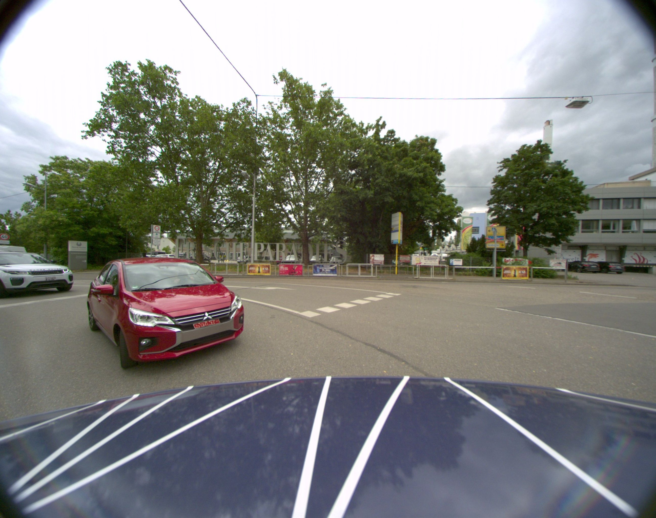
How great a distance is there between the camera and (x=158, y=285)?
15.6ft

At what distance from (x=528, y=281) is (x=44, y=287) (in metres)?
24.7

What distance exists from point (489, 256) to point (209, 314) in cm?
2203

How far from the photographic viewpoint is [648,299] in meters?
9.49

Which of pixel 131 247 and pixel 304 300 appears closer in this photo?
pixel 304 300

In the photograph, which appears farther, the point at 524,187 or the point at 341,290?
the point at 524,187

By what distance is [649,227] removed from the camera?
110 feet

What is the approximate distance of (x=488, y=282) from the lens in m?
14.6

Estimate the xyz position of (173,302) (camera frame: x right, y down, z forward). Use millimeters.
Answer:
(-2398, 637, 3553)

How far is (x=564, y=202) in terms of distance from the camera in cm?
1822

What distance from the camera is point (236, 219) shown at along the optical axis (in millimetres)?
28713

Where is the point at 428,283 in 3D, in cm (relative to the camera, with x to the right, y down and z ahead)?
(628, 139, 1464)

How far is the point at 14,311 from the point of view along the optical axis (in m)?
6.64

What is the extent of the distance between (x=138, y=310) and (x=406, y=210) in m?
19.1

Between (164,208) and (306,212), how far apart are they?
13.1m

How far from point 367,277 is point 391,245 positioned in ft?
18.2

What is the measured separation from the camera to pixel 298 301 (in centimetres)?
809

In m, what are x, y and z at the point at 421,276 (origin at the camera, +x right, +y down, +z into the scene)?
(7.28, 1.20, 18.14)

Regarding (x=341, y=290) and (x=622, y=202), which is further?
(x=622, y=202)

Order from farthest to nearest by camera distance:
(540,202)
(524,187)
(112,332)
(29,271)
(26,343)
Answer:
(524,187) → (540,202) → (29,271) → (26,343) → (112,332)

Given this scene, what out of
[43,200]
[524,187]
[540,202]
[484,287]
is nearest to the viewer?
[484,287]

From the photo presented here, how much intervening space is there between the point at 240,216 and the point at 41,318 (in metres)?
27.1

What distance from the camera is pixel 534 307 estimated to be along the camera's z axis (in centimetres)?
743
